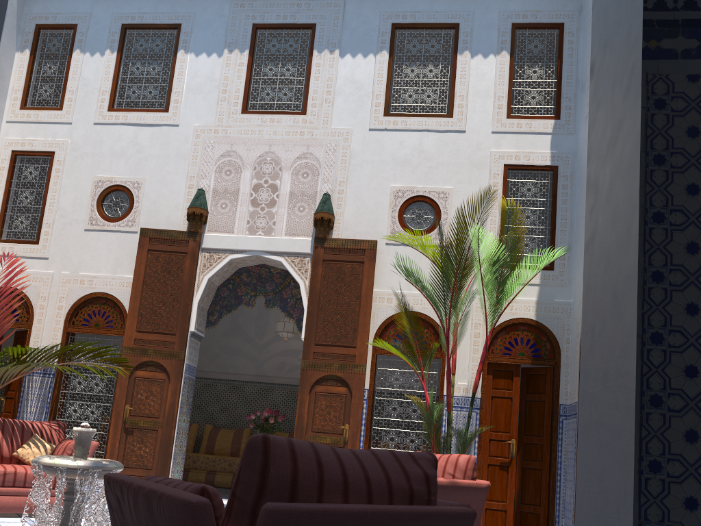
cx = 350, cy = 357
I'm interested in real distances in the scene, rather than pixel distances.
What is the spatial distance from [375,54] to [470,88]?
0.98 meters

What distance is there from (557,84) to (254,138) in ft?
9.37

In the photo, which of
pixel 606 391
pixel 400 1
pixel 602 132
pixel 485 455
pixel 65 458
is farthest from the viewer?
pixel 400 1

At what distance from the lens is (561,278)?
204 inches

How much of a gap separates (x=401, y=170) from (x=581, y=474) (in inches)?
210

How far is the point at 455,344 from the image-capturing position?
4312 millimetres

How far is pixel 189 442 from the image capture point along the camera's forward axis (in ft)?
24.5

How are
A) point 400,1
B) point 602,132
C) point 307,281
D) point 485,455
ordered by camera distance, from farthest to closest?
point 400,1 > point 307,281 > point 485,455 > point 602,132

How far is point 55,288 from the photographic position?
5751 mm

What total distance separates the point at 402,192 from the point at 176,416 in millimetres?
2868

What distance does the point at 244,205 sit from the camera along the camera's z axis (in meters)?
5.65

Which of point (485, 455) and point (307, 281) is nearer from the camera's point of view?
point (485, 455)

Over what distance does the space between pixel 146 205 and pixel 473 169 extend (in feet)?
10.2

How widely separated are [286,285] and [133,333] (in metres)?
1.48

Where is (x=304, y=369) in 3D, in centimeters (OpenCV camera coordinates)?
(-40, 10, 526)

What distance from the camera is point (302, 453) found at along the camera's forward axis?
1280mm

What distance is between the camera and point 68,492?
2850 mm

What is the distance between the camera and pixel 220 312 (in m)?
5.80

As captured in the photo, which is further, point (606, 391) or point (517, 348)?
point (517, 348)

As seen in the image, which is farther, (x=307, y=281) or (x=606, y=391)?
(x=307, y=281)

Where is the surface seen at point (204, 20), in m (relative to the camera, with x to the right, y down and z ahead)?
(-1.47, -3.40, 6.04)

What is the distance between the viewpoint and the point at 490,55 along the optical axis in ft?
18.4

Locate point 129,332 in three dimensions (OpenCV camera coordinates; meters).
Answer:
(-2.01, -0.23, 5.46)
